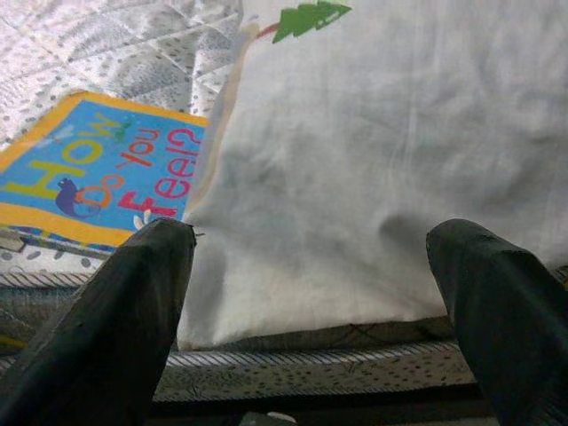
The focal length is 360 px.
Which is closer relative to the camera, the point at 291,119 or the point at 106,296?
the point at 106,296

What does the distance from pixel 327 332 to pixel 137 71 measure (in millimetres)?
355

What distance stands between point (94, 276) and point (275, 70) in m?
0.17

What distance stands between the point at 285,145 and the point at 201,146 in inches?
2.59

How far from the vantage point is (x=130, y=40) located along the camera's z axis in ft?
1.49

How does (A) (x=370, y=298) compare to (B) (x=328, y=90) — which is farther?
(A) (x=370, y=298)

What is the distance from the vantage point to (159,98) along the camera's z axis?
1.262 ft

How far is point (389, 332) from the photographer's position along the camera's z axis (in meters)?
0.25

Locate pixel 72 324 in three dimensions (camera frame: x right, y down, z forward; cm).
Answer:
(-3.4, 1.8, 5.7)

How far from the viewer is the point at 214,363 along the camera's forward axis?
10.54 inches

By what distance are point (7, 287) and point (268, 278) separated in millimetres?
171

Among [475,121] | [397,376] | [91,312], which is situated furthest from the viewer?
[397,376]

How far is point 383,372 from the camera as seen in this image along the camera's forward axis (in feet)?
0.99

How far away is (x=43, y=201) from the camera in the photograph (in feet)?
0.89

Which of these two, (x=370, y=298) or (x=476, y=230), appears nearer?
(x=476, y=230)

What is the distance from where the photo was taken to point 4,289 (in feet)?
0.77

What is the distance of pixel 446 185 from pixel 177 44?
0.40 meters

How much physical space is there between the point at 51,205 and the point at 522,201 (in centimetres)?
31.1

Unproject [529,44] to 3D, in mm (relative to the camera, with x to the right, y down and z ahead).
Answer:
(123, -84, 183)

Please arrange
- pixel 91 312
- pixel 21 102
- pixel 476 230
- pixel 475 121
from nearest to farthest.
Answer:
pixel 91 312 < pixel 476 230 < pixel 475 121 < pixel 21 102

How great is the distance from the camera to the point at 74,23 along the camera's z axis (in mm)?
474

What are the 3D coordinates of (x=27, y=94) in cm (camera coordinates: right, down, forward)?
(-26.6, -11.9, 36.9)

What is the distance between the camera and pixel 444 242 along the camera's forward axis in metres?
0.10
